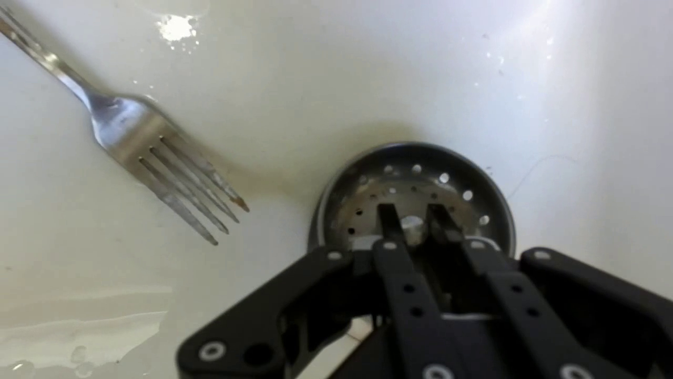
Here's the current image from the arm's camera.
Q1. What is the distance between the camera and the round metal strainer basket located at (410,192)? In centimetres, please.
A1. 18.6 centimetres

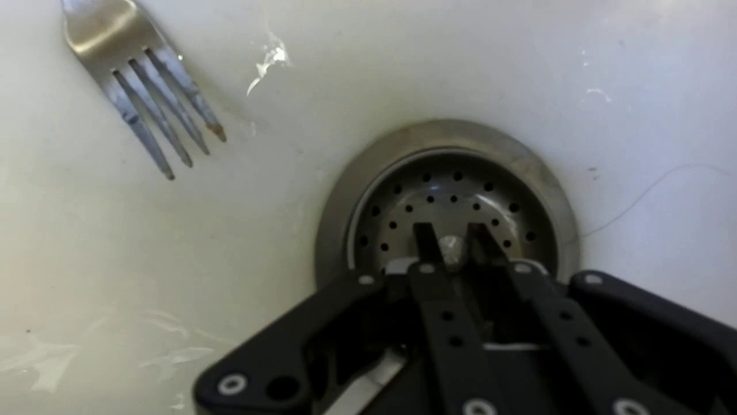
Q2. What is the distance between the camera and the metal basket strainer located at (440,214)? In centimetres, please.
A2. 17.1 centimetres

